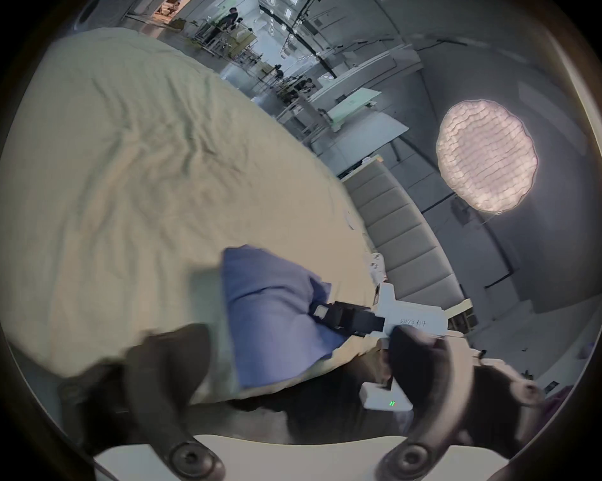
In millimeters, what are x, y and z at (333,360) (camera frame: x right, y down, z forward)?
(58, 213, 273)

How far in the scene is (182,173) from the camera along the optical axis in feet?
0.715

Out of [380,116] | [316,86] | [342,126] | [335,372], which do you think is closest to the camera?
[335,372]

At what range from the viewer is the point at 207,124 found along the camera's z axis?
324 millimetres

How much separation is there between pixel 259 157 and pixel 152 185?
332 millimetres

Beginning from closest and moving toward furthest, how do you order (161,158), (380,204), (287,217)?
(161,158), (287,217), (380,204)

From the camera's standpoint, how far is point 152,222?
154 millimetres

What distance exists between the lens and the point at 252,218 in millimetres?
302

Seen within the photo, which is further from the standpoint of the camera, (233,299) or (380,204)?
(380,204)

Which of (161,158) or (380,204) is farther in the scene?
(380,204)

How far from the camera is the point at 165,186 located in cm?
18.6

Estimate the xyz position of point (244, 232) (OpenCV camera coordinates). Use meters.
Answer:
(-0.087, -0.012, 0.271)

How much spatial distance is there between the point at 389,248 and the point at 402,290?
0.811 feet

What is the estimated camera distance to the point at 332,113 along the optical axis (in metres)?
3.604

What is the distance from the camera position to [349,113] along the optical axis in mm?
3197

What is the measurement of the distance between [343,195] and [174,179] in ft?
3.384

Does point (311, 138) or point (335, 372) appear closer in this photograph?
point (335, 372)

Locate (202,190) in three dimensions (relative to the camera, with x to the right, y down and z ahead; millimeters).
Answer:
(-147, -74, 238)

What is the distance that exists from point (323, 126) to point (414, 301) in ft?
11.094

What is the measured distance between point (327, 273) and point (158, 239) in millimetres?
352

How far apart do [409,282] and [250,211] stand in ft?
2.847

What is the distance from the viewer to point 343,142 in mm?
3257

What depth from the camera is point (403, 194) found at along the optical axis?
997 mm
